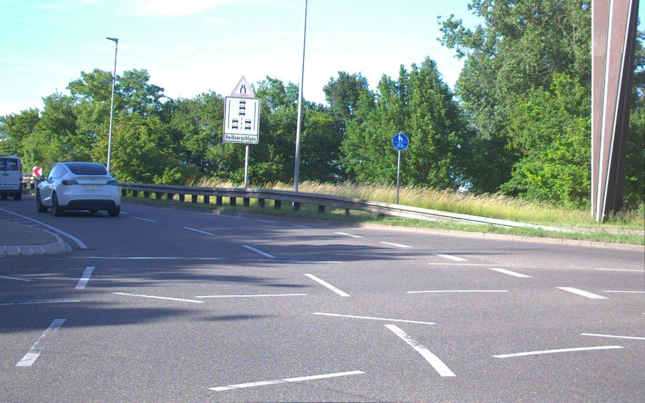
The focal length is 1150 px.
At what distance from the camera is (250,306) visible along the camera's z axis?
1366 centimetres

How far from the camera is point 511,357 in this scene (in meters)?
10.3

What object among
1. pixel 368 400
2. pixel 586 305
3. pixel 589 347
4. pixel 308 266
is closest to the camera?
pixel 368 400

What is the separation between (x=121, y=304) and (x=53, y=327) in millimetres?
2120

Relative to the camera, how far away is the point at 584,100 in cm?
7786

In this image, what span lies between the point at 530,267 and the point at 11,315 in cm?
1064

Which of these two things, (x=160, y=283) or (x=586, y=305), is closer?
(x=586, y=305)

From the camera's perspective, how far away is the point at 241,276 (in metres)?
17.5

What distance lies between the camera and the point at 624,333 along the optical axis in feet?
39.9

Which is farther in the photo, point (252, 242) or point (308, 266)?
point (252, 242)

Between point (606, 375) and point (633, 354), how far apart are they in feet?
3.93

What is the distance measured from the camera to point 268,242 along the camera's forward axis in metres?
24.7

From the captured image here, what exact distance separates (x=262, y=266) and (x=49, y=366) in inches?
388

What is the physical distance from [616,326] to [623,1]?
30.0 metres

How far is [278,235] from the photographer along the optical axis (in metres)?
26.9

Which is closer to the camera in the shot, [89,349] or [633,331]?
[89,349]

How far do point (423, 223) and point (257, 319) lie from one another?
57.8ft

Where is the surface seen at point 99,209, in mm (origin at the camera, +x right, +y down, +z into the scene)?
(-6452, 360, 33693)

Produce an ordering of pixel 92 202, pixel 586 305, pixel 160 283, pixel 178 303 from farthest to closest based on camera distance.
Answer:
1. pixel 92 202
2. pixel 160 283
3. pixel 586 305
4. pixel 178 303

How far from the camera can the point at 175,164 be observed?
73.2 meters

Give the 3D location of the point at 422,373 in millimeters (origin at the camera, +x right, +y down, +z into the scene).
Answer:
(829, 1420, 9353)

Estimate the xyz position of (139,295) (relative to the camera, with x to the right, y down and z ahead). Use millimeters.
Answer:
(-2298, 1237, 14606)

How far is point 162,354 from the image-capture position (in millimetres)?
9993
